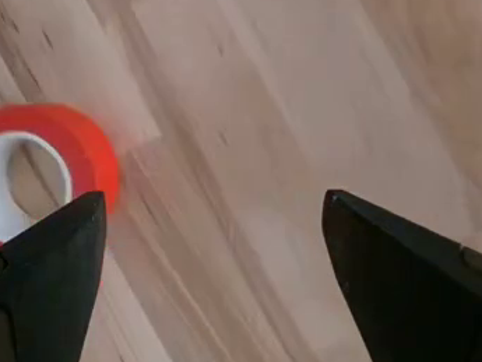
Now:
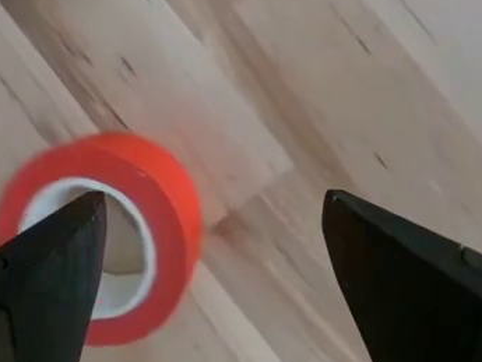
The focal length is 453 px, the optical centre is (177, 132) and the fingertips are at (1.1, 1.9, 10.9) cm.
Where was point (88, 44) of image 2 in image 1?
[20, 17]
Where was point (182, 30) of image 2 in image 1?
[91, 17]
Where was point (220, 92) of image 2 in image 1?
[113, 68]
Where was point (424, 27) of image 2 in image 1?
[262, 41]
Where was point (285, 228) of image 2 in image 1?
[148, 182]
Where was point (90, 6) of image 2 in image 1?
out of view
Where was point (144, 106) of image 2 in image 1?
[55, 72]
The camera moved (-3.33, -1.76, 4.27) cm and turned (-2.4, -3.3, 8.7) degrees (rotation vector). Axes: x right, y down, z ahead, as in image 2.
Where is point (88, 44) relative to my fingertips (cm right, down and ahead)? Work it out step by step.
Same point in image 1: (20, 17)
Lens distortion: small
Without the rotation = (20, 17) rotated by (2.4, 3.3, -8.7) degrees = (30, 22)
Shift in x = 30 − 88 = -58 px
Pixels from centre = 30 − 177 = -147 px
Depth = (focal length × move right − pixels from centre × move ahead) / shift = (453 × (-3.33) − (-147) × 4.27) / (-58) = (-1508.49 − (-627.69)) / (-58) = -880.8 / (-58) = 15.2 cm
Right of the camera = (x − centre x) × depth / focal length = (88 − 177) × 15.2 / 453 = -3.0 cm
Down from the camera = (y − centre y) × depth / focal length = (44 − 132) × 15.2 / 453 = -3.0 cm
Offset = (right, down, depth) − fingertips = (-3.0, -3.0, 15.2) − (1.1, 1.9, 10.9) = (-4.1, -4.9, 4.3) cm
If I closed now, would that point be between the fingertips? no
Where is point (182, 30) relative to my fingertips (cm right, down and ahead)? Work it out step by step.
Same point in image 1: (91, 17)
Lens distortion: small
Without the rotation = (91, 17) rotated by (2.4, 3.3, -8.7) degrees = (99, 10)
Shift in x = 99 − 182 = -83 px
Pixels from centre = 99 − 177 = -78 px
Depth = (focal length × move right − pixels from centre × move ahead) / shift = (453 × (-3.33) − (-78) × 4.27) / (-83) = (-1508.49 − (-333.06)) / (-83) = -1175.43 / (-83) = 14.2 cm
Right of the camera = (x − centre x) × depth / focal length = (182 − 177) × 14.2 / 453 = 0.2 cm
Down from the camera = (y − centre y) × depth / focal length = (30 − 132) × 14.2 / 453 = -3.2 cm
Offset = (right, down, depth) − fingertips = (0.2, -3.2, 14.2) − (1.1, 1.9, 10.9) = (-0.9, -5.1, 3.3) cm
If I closed now, would that point be between the fingertips? no
